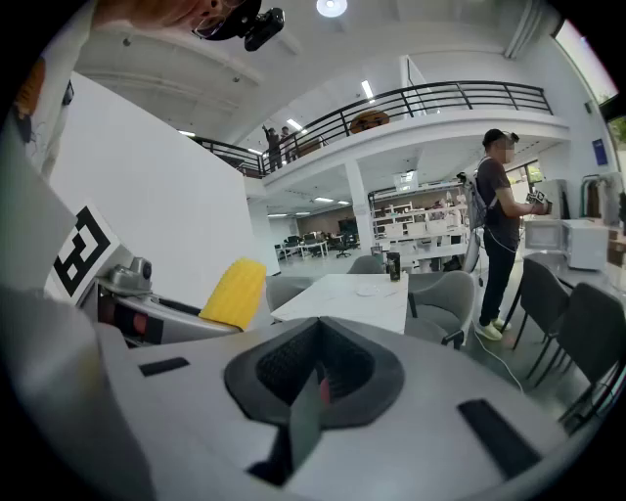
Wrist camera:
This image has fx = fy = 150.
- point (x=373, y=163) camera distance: 336 centimeters
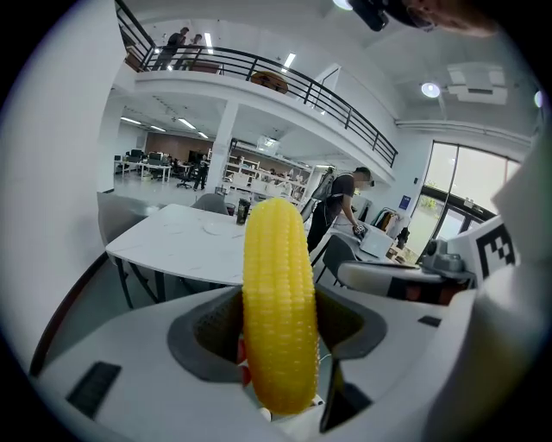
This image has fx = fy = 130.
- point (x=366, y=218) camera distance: 426 centimeters
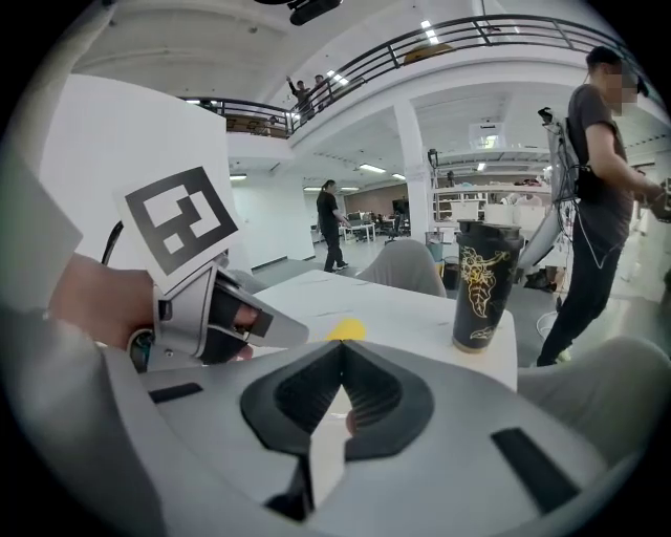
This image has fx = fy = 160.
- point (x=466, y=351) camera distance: 19 centimeters
